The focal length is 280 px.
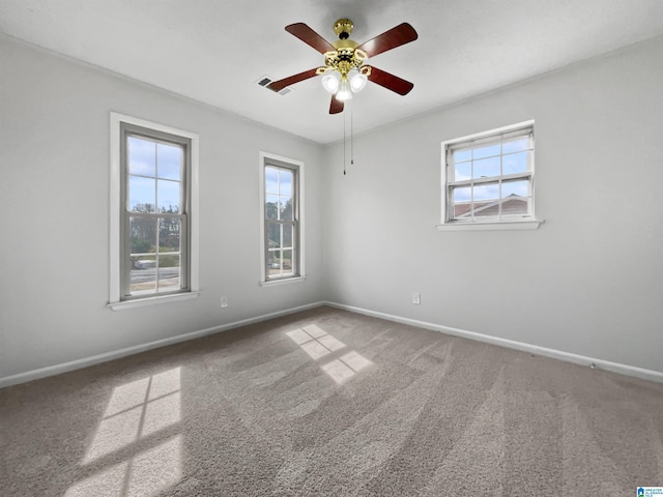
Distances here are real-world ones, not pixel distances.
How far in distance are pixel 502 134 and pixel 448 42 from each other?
4.27ft

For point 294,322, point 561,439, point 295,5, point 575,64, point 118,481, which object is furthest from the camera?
point 294,322

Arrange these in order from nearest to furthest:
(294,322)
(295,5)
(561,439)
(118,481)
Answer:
(118,481) < (561,439) < (295,5) < (294,322)

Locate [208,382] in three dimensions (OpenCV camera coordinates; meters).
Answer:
(-0.99, 1.08, 2.28)

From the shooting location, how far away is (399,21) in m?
2.03

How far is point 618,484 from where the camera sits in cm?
133

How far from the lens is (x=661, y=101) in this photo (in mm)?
2209

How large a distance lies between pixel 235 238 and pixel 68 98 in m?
1.97

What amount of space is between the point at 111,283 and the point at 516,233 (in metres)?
4.01

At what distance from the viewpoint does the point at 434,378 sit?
2.34 meters

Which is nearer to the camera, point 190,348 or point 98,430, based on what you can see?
point 98,430

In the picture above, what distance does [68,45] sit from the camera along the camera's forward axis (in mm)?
2279

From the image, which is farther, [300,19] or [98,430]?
[300,19]

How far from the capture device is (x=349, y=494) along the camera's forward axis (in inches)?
50.6

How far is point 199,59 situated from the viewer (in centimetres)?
247

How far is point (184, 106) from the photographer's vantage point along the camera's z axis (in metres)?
3.16

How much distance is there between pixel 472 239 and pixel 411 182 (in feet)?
3.44

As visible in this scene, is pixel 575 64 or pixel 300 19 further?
pixel 575 64

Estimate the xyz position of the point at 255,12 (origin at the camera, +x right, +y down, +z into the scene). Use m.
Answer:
(-0.53, -1.65, 1.97)

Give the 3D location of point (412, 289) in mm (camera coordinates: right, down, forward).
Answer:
(1064, 536, 3695)

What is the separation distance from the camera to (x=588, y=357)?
2531mm

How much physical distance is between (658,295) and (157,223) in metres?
4.60

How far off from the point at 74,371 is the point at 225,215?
6.70ft
